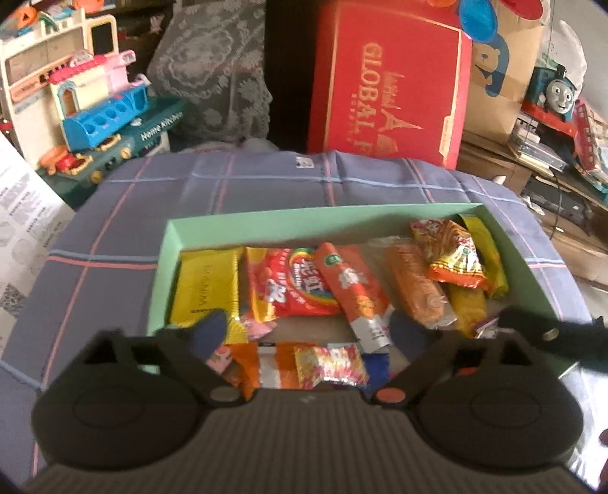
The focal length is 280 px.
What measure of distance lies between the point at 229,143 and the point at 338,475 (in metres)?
0.923

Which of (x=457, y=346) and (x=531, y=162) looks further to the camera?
(x=531, y=162)

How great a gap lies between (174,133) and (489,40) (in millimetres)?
1038

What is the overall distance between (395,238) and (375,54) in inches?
16.07

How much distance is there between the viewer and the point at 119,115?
0.599 meters

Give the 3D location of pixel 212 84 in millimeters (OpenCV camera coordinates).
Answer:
(-301, -513, 768)

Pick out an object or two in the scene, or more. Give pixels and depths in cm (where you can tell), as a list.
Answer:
- orange noodle-snack bag (452, 254): 24.8 cm
- toy train (555, 94)
- red candy bag (289, 285): 25.7 cm
- toy kitchen (95, 113): 52.0 cm
- yellow packet (205, 285): 24.1 cm
- shallow green box (323, 212): 28.3 cm

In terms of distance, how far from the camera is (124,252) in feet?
0.953

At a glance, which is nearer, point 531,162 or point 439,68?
point 439,68

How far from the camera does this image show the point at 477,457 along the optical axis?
34 mm

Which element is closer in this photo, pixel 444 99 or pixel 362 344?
pixel 362 344

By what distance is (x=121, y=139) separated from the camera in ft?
1.904

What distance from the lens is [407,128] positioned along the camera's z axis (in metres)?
0.532

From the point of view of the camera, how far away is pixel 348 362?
0.206m

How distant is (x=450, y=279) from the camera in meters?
0.252

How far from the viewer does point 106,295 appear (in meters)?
0.250

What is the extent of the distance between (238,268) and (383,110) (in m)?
0.449

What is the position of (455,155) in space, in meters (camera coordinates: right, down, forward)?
(0.341, -0.201, 0.560)
